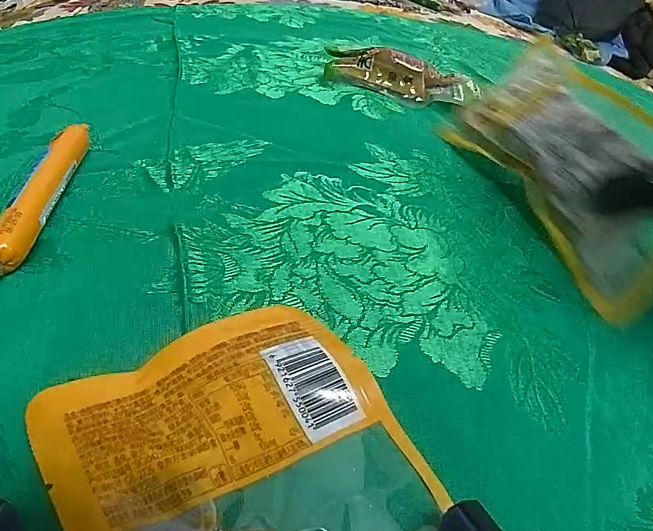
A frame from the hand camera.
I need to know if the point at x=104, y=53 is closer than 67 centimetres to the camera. Yes
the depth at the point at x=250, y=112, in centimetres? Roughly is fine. Approx. 26 centimetres
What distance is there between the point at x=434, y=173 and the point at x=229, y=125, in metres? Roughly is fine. Approx. 0.10 metres
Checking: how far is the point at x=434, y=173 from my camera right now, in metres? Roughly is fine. Approx. 0.24 metres
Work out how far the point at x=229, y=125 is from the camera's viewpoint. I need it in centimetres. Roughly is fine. Approx. 24 centimetres
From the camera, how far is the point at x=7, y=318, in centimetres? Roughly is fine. Approx. 13 centimetres
